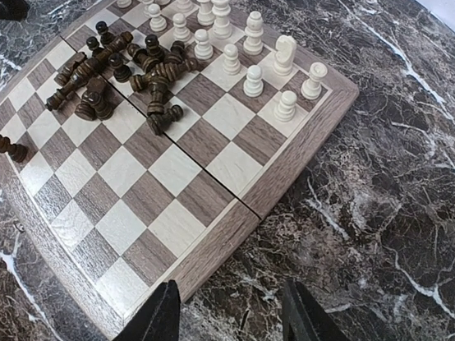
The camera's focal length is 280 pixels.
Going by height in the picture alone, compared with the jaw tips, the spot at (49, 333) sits lower.
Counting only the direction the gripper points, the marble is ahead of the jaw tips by 3.9 in.
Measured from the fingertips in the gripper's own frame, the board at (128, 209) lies 2.9 in to the left, 1.3 in down and 3.7 in forward.
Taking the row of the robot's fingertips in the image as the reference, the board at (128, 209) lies above it.
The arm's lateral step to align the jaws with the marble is 5.2 in to the right.
